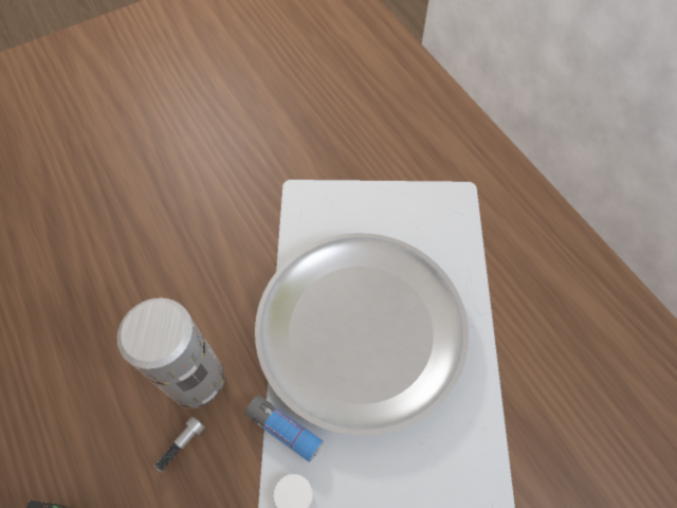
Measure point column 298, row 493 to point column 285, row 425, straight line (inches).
2.1
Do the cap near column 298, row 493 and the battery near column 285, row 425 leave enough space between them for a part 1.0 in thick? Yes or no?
no
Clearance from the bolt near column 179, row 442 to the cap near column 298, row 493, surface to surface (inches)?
3.2
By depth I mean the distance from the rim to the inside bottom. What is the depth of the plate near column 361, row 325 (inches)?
0.6
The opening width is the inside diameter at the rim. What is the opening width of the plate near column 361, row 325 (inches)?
7.4
